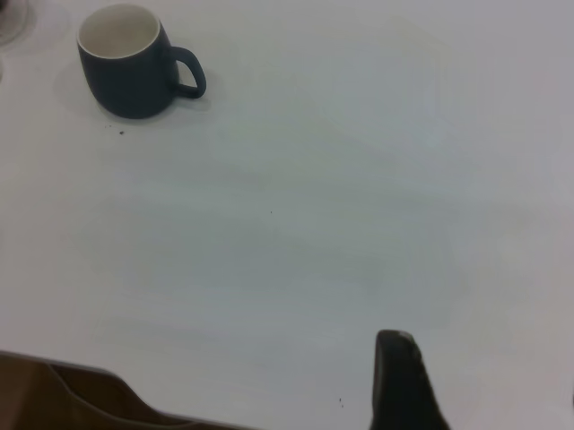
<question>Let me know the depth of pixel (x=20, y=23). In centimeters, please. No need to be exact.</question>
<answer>~66 centimeters</answer>
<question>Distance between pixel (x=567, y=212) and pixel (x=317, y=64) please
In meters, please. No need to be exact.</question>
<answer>~0.30 meters</answer>
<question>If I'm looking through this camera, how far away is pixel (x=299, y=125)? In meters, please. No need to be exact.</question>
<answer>~0.58 meters</answer>
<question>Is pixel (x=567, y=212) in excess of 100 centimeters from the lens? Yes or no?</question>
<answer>No</answer>
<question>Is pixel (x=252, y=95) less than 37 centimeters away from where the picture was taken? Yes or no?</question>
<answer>No</answer>
